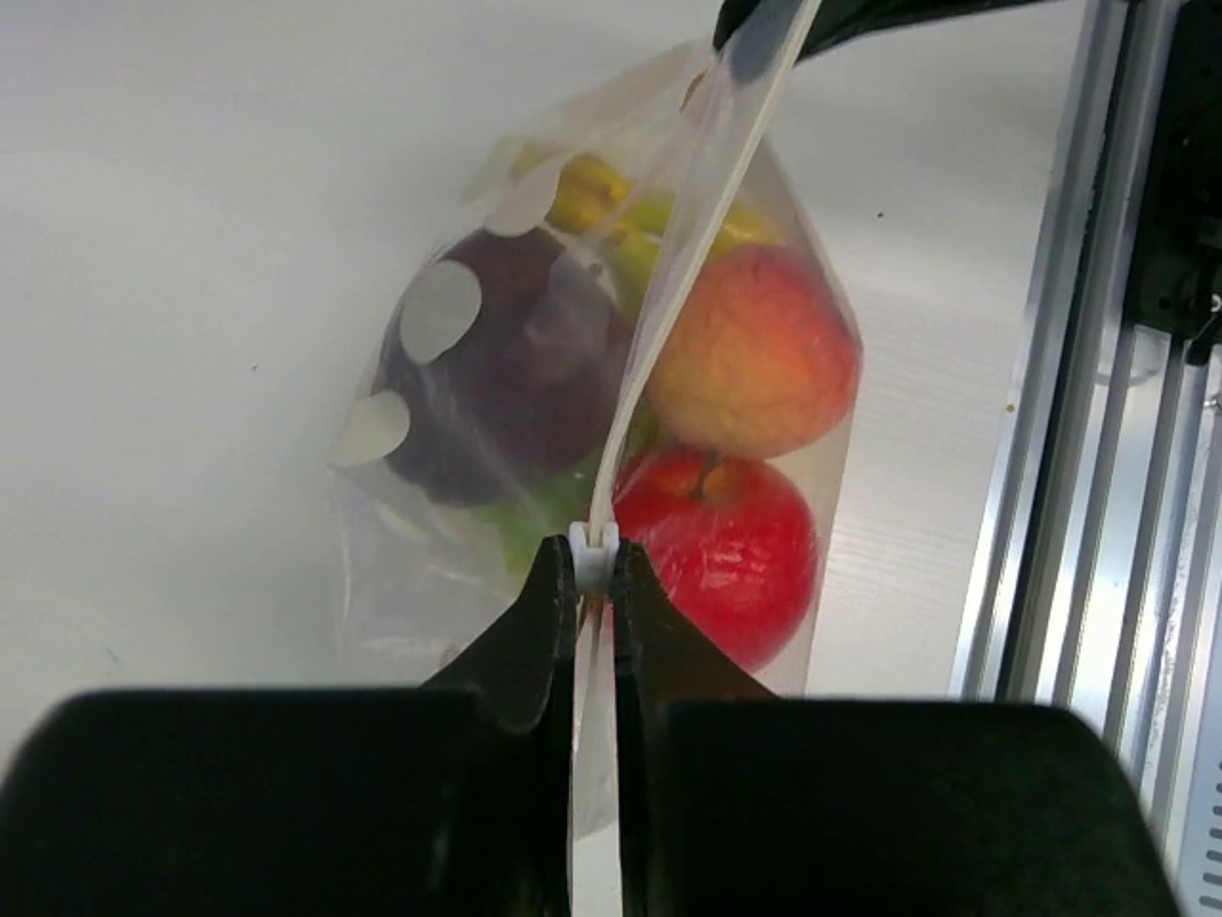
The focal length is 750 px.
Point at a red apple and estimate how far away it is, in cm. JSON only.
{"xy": [728, 535], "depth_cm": 21.2}
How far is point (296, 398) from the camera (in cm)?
36.1
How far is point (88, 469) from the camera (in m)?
0.35
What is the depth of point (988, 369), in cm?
39.2
